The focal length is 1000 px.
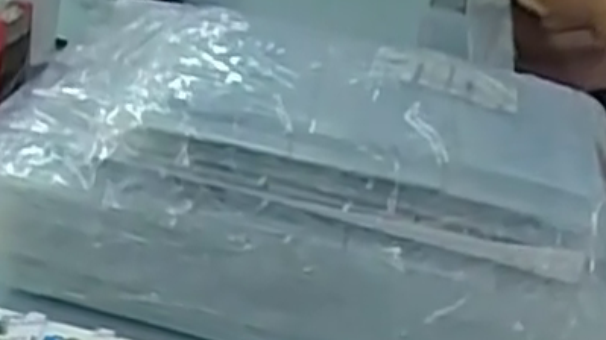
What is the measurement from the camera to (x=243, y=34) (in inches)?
19.33

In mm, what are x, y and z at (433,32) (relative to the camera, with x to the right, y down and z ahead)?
(124, -131, 966)

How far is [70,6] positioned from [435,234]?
465 mm

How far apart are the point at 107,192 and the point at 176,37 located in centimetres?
10.8

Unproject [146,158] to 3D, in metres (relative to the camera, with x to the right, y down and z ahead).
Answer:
(-0.063, -0.005, 0.398)

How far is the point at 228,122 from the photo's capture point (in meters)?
0.402

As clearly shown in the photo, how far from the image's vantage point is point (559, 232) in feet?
1.307

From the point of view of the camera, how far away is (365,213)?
396 millimetres

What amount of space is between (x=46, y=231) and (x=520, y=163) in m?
0.195

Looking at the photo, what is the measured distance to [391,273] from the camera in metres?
0.398

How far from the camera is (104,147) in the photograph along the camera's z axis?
0.395 m

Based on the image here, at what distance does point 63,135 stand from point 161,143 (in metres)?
0.041

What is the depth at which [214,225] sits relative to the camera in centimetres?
39.7

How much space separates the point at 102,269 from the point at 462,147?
0.156 m

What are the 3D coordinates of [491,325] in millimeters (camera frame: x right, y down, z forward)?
(73, 61, 399)

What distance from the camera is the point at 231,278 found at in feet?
1.317

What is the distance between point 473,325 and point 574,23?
0.725 meters

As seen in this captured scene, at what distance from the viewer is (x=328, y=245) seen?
1.306ft
